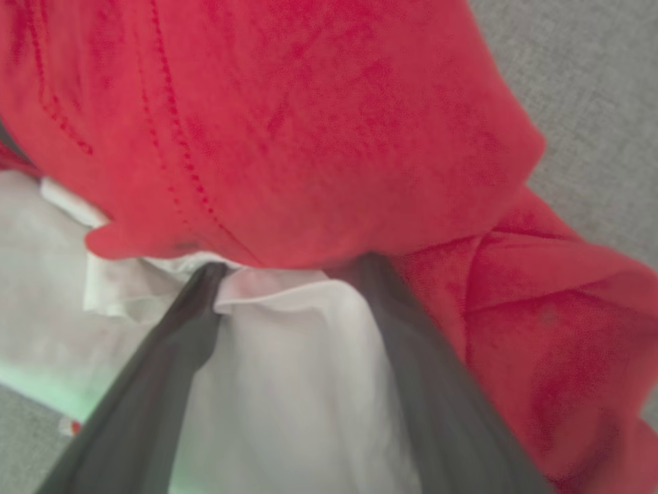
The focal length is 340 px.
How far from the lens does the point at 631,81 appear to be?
0.290 ft

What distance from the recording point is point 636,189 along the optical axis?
90mm

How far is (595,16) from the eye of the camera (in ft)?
0.287

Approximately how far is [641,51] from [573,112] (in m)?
0.026

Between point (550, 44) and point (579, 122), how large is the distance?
0.022m

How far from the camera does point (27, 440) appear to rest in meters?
0.103

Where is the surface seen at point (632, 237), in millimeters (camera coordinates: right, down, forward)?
(81, -3, 91)

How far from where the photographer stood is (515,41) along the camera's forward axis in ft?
0.288

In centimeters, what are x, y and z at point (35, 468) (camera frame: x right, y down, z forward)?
(-9.8, 7.5, 10.3)

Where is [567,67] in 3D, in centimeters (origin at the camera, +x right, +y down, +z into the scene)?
(6.3, -4.8, 8.8)

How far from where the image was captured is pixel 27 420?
0.335 feet

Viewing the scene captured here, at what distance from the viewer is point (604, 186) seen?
0.295 feet

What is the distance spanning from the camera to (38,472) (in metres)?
0.103

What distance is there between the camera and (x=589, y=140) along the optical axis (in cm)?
8.9
